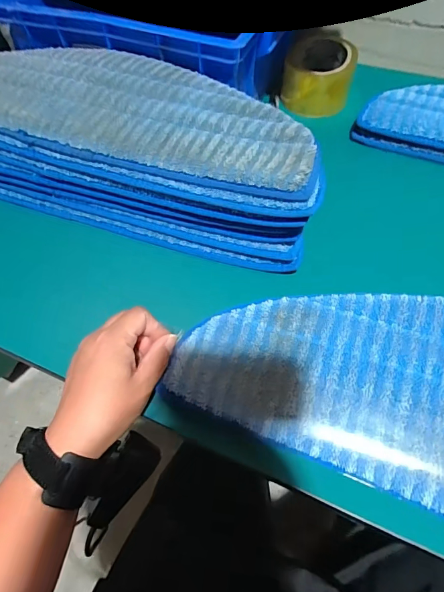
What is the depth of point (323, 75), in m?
0.506
